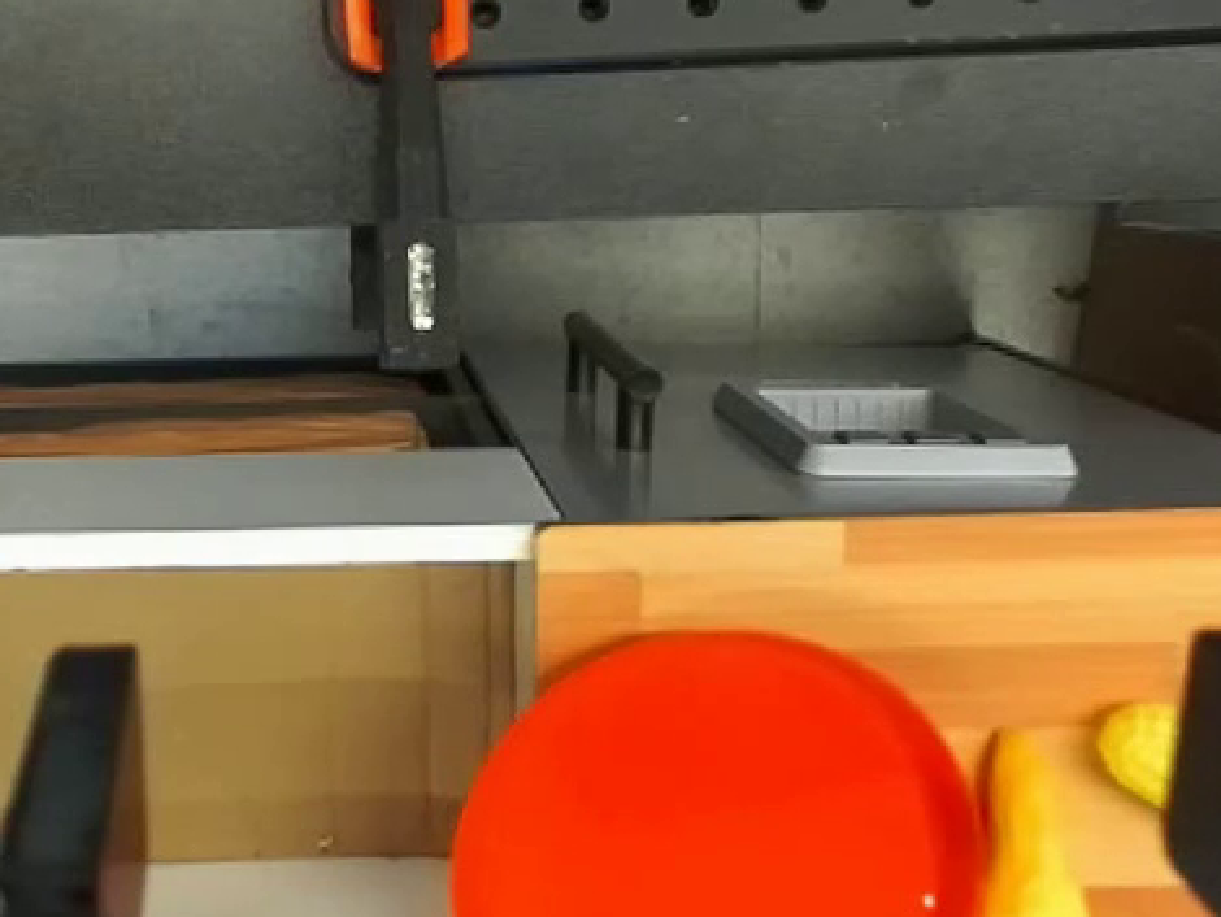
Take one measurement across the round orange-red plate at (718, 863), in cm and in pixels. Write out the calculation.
Physical size ≈ 18.5 cm
Edges: (453, 876), (980, 876)
Size in the image = 980 − 453 = 527 px
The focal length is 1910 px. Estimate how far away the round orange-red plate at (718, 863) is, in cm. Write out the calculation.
Distance = focal length × physical size / size in the image = 1910 × 18.5 / 527 = 67.0 cm
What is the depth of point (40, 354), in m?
1.294
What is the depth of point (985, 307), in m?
1.294
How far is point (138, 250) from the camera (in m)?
1.268
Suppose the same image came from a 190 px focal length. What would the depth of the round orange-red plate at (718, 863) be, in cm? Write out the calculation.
Distance = focal length × physical size / size in the image = 190 × 18.5 / 527 = 6.7 cm
